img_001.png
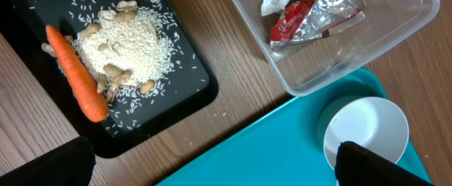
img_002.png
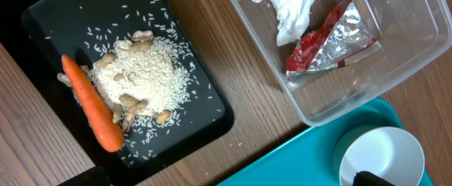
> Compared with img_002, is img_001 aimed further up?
No.
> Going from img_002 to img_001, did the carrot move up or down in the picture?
Up.
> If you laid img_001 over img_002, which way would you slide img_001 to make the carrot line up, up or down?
Down.
